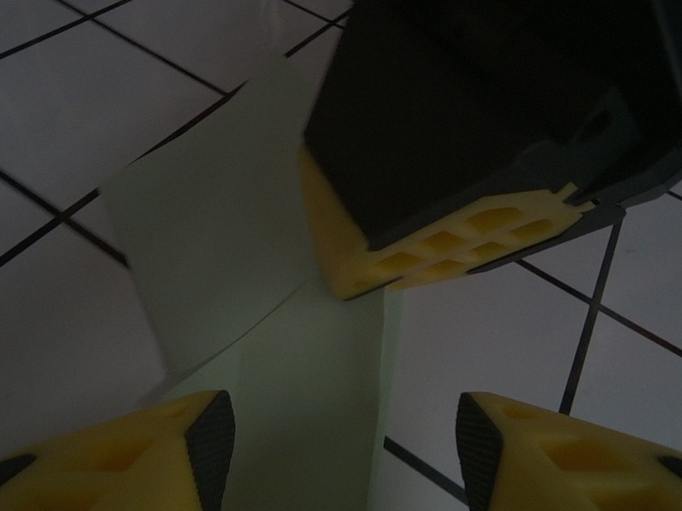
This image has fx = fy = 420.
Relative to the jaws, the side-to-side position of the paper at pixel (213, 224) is 5.4 centimeters to the left.
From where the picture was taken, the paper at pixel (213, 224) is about 17.4 centimeters away.
